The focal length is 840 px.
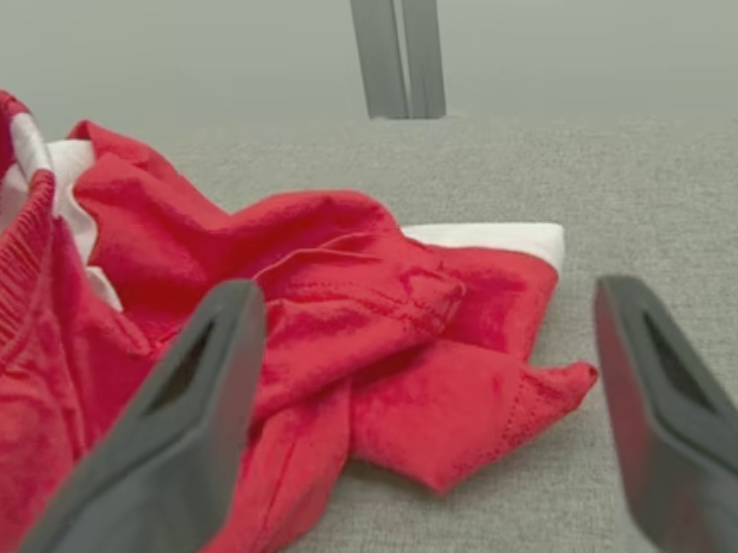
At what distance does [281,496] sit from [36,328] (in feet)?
0.245

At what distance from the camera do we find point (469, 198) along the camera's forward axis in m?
0.376

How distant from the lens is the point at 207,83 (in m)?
0.838

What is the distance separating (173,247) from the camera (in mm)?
261

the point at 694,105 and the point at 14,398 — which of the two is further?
the point at 694,105

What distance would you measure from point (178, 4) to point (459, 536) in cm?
68.8

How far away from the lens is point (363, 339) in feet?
0.789

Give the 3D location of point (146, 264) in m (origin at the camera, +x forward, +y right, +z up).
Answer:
(0.257, -0.068, 0.004)

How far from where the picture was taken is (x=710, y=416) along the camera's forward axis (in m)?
0.086

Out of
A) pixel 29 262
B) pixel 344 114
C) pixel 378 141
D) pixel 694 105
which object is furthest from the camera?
pixel 344 114

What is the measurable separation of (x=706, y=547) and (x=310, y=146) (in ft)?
1.287

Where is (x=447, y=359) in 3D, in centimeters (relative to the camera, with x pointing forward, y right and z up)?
(24.8, 2.3, -2.4)

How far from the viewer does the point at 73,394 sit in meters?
0.205

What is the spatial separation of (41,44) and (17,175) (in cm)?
70.0

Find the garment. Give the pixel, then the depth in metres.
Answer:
[110,325], 0.216 metres

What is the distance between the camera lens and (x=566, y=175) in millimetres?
385

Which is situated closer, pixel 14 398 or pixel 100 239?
pixel 14 398

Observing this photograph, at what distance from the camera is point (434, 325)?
0.247 meters
